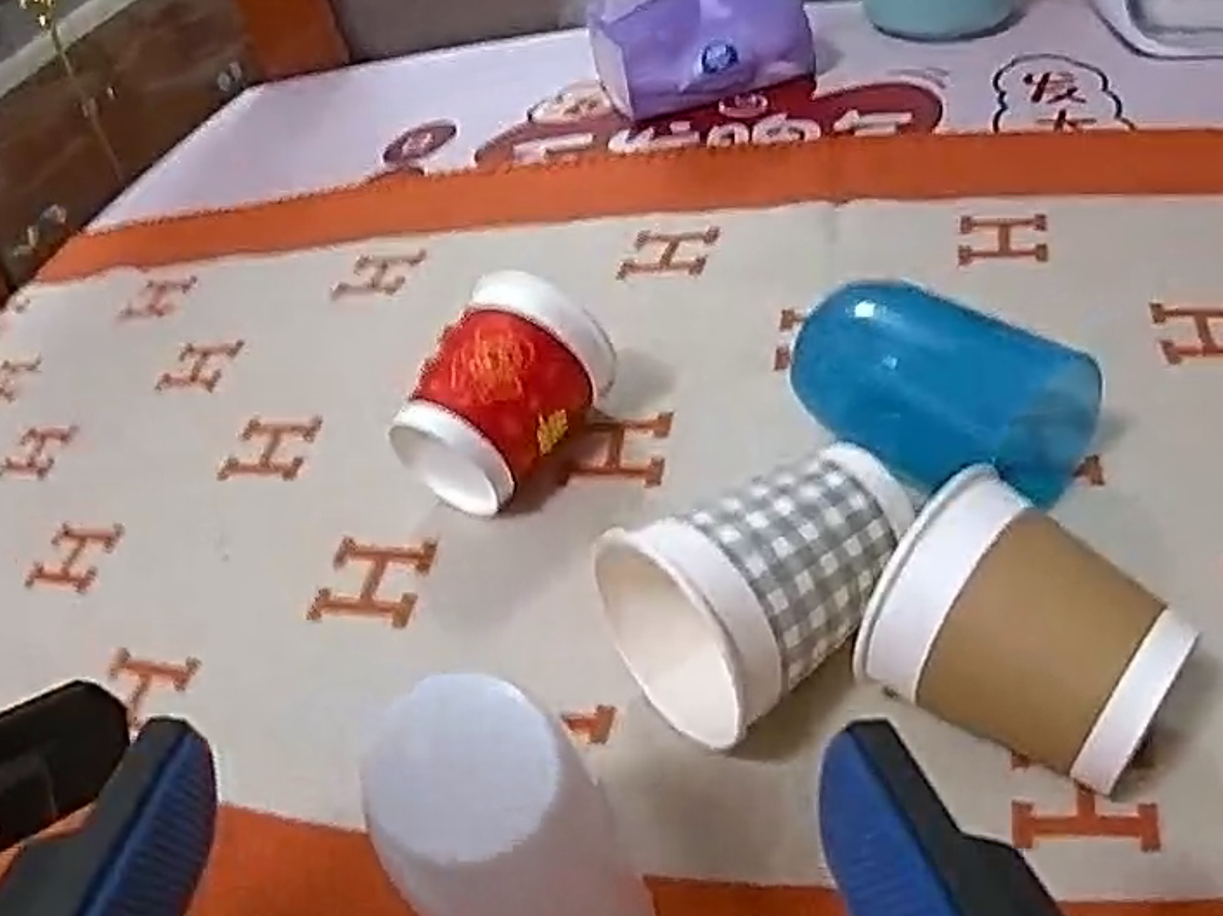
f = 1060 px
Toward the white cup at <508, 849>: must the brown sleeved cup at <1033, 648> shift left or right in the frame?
Left.
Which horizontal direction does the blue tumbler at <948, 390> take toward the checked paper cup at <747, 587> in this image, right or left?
Left.
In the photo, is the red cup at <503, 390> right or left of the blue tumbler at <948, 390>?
Left.
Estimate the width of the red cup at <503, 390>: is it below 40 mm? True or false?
False.
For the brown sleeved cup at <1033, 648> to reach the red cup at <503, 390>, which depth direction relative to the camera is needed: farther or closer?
Farther.
